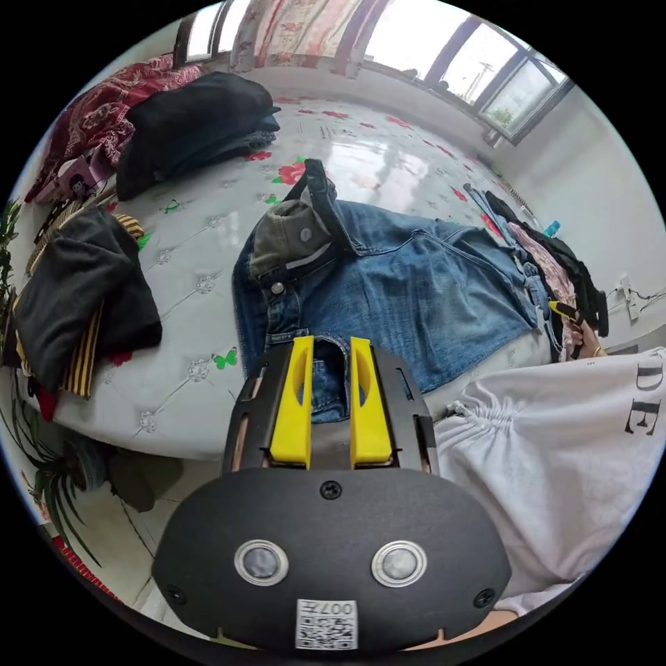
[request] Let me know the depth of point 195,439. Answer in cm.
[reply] around 20.4 centimeters
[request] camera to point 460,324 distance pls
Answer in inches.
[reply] around 14.0 inches
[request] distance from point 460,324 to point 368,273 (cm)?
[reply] around 23.1 centimeters
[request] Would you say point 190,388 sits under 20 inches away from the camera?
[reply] yes
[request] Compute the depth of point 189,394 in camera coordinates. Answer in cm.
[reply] around 21.5 centimeters
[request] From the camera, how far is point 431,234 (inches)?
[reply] around 13.6 inches
